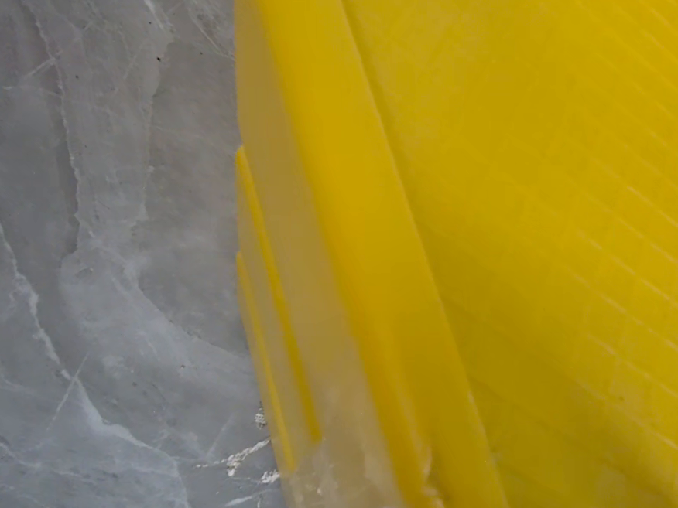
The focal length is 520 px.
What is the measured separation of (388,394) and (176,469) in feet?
0.76

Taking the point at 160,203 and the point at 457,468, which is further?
the point at 160,203

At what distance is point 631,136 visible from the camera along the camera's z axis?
0.12 metres

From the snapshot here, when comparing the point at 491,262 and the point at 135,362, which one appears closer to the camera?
the point at 491,262

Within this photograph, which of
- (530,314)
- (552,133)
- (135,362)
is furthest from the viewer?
(135,362)

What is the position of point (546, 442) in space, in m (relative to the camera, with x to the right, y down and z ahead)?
(0.037, 0.032, 0.086)

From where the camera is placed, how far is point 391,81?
0.382ft

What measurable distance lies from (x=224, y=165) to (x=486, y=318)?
0.912 ft

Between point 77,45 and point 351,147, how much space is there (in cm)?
31.6

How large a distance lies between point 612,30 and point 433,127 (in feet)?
0.24

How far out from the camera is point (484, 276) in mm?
99

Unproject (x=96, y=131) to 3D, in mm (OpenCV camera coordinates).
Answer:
(-124, -60, 346)

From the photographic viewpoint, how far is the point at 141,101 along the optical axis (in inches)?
14.12

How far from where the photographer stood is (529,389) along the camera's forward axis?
0.296 ft

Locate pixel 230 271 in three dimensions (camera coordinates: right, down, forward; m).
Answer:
(-0.056, 0.011, 0.325)

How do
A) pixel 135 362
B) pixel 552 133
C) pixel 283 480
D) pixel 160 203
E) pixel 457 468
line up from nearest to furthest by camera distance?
pixel 457 468 < pixel 552 133 < pixel 283 480 < pixel 135 362 < pixel 160 203

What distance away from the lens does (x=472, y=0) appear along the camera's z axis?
0.436 feet

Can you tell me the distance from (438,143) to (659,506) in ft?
0.27

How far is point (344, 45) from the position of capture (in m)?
0.11

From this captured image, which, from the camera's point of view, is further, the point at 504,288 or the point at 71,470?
the point at 71,470

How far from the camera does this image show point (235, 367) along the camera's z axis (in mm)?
303

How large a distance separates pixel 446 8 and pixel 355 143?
5.3cm

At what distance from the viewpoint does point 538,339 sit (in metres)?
0.10
